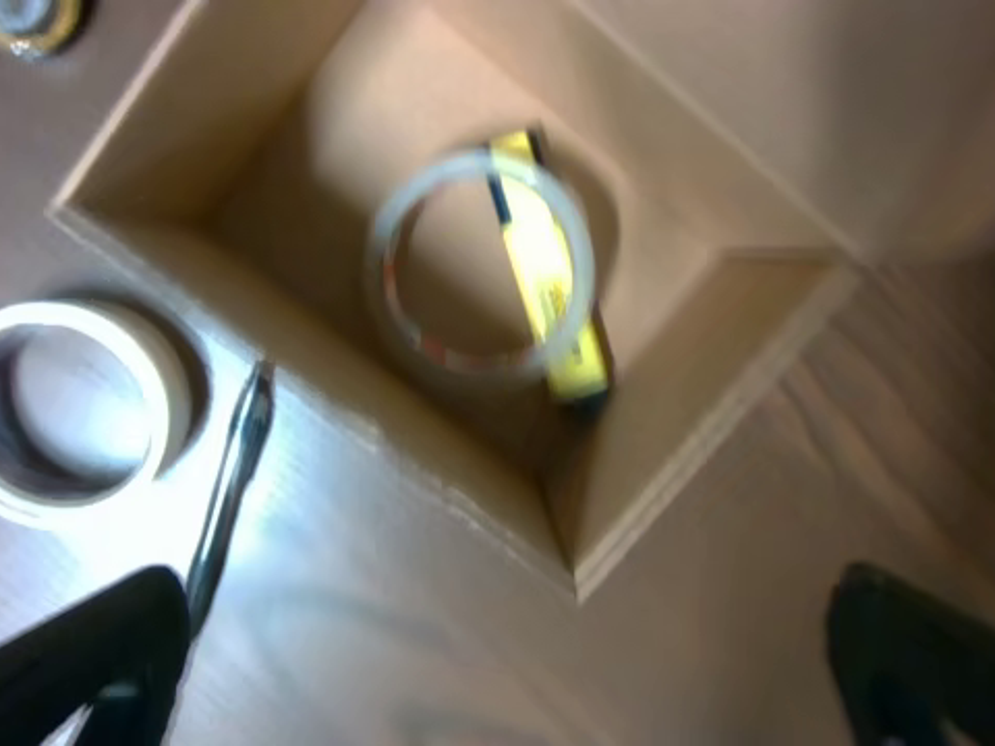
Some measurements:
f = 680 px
Input: To slide the dark pen at column 251, row 415 toward the white tape roll at column 40, row 496, which way do I push it, right or left, from the camera's view?
Output: left
Input: Suppose a caption reads 'the white tape roll at column 40, row 496 appears on the right side of the dark pen at column 251, row 415'. Is the caption correct?
Output: no
Input: If you guide a person facing the camera toward the box at column 297, row 100 by clock directions, with 12 straight ahead, is it closer to 3 o'clock or 9 o'clock?
Output: 3 o'clock
